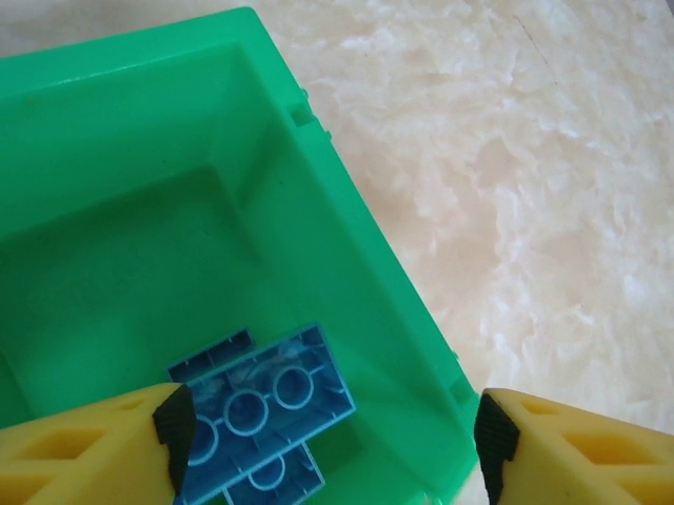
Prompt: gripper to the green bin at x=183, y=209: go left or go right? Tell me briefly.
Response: The green bin at x=183, y=209 lies to the gripper's left.

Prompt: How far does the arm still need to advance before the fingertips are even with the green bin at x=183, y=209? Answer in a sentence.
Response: Moving straight along its axis, the tool tip reaches the level of the green bin at x=183, y=209 after 3.7 in.

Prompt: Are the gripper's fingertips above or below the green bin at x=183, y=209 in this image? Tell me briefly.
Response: The gripper's fingertips appear below the green bin at x=183, y=209 in the image.

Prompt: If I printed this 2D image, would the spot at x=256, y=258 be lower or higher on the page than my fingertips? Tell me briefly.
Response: In the 2D image, the spot at x=256, y=258 appears higher than the fingertips.

